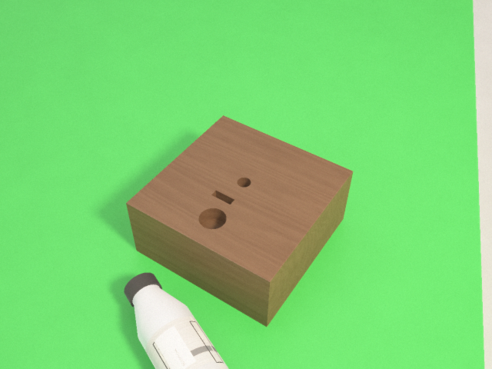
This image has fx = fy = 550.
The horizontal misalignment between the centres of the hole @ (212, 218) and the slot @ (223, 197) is 2.6 cm.
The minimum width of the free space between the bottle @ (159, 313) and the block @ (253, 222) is 2.5 cm.
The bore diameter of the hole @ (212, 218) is 2.4 cm.
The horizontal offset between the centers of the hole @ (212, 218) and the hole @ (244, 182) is 5.2 cm.
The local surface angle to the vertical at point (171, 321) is 85°.
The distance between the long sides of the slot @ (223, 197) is 0.7 cm.
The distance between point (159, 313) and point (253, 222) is 10.8 cm.
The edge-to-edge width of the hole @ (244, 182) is 1.3 cm.
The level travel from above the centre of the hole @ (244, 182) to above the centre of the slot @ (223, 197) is 2.7 cm.
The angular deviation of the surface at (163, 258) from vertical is 0°.
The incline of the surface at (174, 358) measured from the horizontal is 27°.
